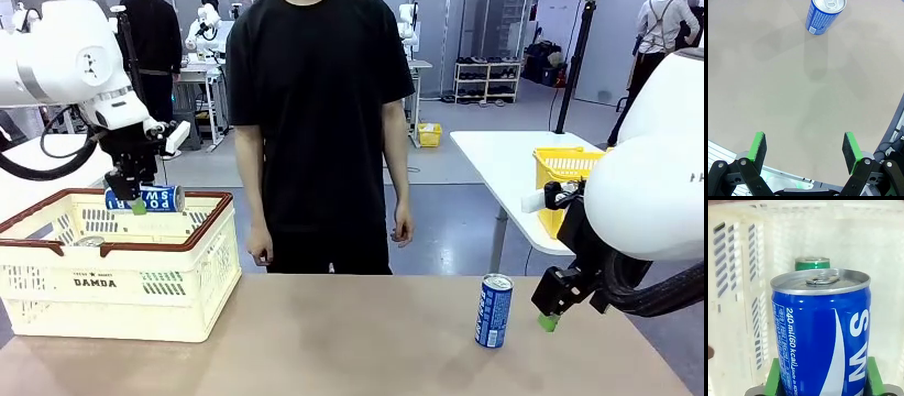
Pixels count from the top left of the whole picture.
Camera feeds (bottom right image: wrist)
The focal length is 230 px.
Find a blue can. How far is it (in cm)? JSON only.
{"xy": [820, 352], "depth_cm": 10.0}
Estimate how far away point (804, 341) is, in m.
0.100
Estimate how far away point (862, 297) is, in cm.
9.8
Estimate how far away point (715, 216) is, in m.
0.203
